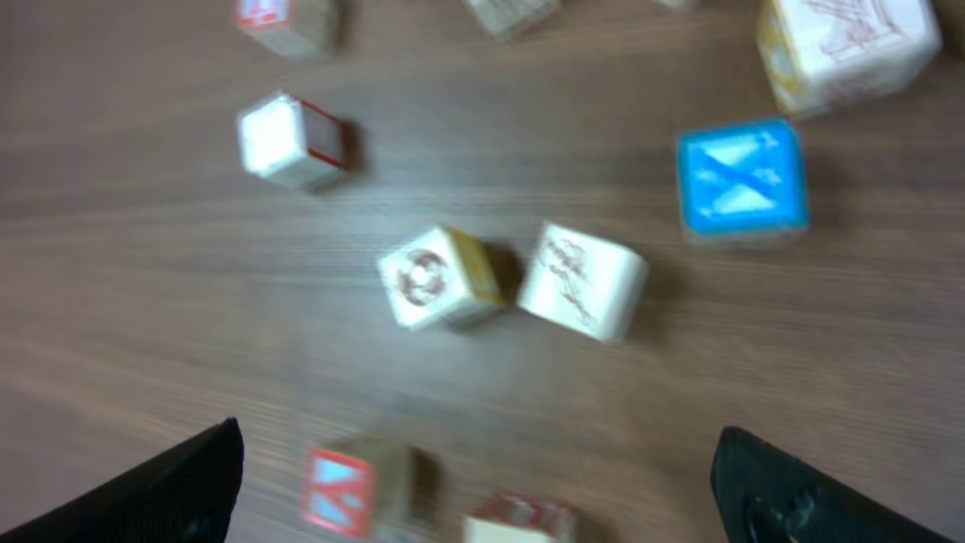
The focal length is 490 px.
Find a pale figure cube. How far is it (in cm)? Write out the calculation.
Location: (584, 281)
Endpoints: (567, 326), (601, 238)
Apparent size = sqrt((601 - 567)^2 + (326 - 238)^2) = 94 px
Physical size ≈ 3.0 cm
Depth = focal length * physical size / apparent size = 490 * 3.0 / 94 = 15.6 cm
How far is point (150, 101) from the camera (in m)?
0.311
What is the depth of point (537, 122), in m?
0.200
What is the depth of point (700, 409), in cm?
16.6
